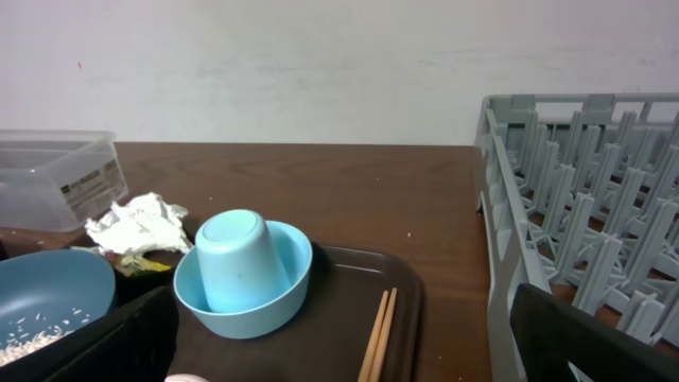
### Along the viewing direction, how far away is the dark-blue bowl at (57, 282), in centimetres?
34.5 cm

### Along the viewing direction, how far away is the pale blue-white cup, in centimetres?
26.7 cm

### Along the viewing direction, how far away is the tissue, in centimetres?
39.1 cm

### What's the horizontal offset of the tissue from the tool tip in this view, in centimetres?
Left by 22.5 cm

### Need to know: does aligning with the pale blue-white cup require a leftward move of the jaws? Write 1 for yes and 0 for no.
1

### is the gripper right of the dark-blue bowl
Write 1 for yes and 0 for no.
1

